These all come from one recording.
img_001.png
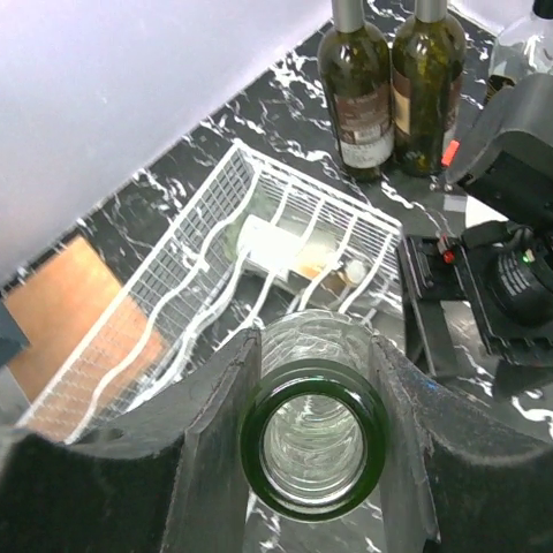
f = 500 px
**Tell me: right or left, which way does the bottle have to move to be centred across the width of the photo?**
Left

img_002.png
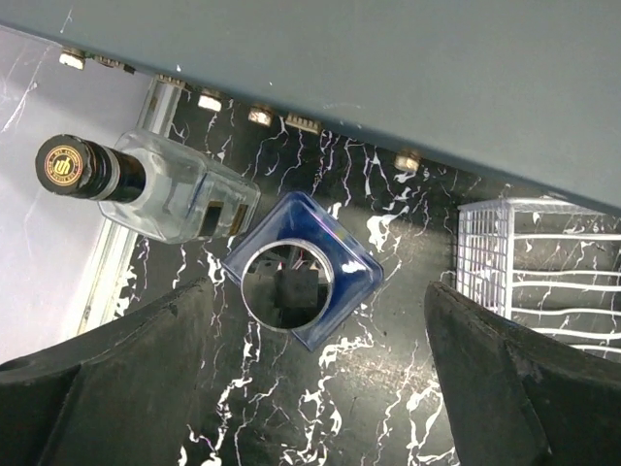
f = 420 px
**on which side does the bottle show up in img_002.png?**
Left

